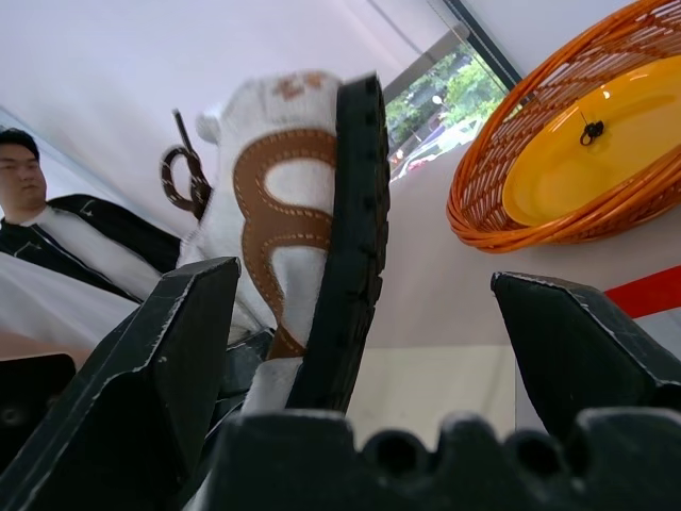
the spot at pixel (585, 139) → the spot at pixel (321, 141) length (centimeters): 37.2
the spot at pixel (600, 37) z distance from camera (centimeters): 40.7
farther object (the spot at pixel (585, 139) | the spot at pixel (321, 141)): spot at pixel (585, 139)
